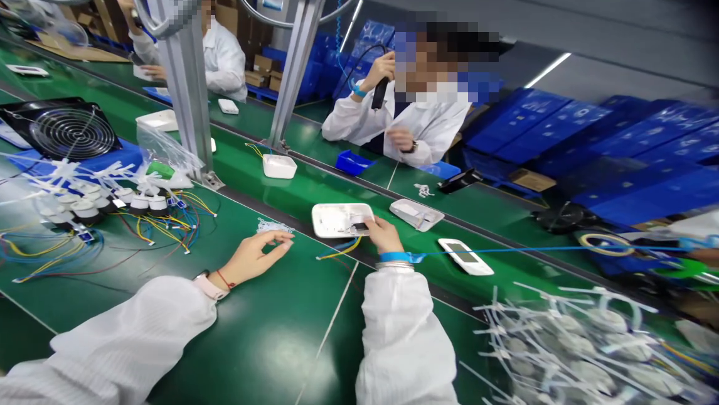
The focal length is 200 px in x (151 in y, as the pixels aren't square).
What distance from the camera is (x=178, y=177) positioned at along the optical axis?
34.0cm

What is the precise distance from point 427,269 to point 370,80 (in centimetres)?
77.1

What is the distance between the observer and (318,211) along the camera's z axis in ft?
1.367

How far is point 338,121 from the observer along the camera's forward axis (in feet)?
2.607

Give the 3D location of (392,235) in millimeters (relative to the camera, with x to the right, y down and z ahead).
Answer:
(55, 83, 407)

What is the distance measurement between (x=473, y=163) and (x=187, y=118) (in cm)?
585.9

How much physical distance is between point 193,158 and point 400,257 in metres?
0.474

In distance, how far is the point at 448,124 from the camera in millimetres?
908

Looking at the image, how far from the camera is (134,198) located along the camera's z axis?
0.246 metres

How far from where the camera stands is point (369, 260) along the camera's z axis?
1.466 ft

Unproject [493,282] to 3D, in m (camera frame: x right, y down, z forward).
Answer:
(0.295, 0.253, 0.588)

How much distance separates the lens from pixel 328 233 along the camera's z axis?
0.406m

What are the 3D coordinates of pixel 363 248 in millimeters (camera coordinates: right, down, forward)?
(6, 131, 450)

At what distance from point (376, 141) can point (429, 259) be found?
0.691 meters

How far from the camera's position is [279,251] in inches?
10.64

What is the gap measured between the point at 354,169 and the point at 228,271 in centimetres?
57.4

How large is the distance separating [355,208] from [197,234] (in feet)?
1.116

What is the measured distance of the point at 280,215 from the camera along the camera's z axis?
438mm
